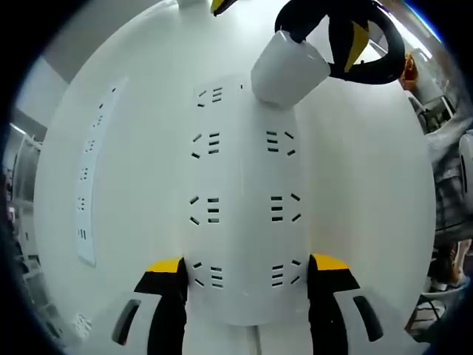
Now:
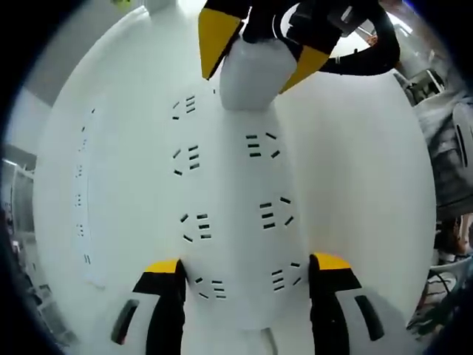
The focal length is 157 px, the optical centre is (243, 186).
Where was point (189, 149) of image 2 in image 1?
[210, 136]
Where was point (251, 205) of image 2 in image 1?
[263, 195]
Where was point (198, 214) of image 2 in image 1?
[209, 197]
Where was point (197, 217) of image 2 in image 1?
[208, 200]
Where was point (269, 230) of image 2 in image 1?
[276, 223]
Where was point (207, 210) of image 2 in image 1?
[219, 194]
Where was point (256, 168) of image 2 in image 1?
[272, 162]
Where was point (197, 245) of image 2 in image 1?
[203, 229]
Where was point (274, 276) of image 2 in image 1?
[274, 270]
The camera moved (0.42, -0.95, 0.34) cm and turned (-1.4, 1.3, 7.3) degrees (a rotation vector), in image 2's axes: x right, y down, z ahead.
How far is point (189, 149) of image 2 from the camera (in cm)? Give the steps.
In image 1: (210, 136)
Lens distortion: small
With the camera's turn undone = (210, 136) rotated by (1.4, -1.3, -7.3) degrees = (200, 136)
Parallax in y = 136 − 149 = -13 px
Pixels from centre = 136 − 186 = -50 px
Depth = (focal length × move down − pixels from centre × move ahead) / parallax = (157 × (-0.95) − (-50) × 0.34) / (-13) = (-149.15 − (-17)) / (-13) = -132.15 / (-13) = 10.2 cm
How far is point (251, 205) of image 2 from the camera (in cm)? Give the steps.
In image 1: (263, 195)
Lens distortion: small
With the camera's turn undone = (263, 195) rotated by (1.4, -1.3, -7.3) degrees = (260, 189)
Parallax in y = 189 − 205 = -16 px
Pixels from centre = 189 − 186 = 3 px
Depth = (focal length × move down − pixels from centre × move ahead) / parallax = (157 × (-0.95) − 3 × 0.34) / (-16) = (-149.15 − 1.02) / (-16) = -150.17 / (-16) = 9.4 cm
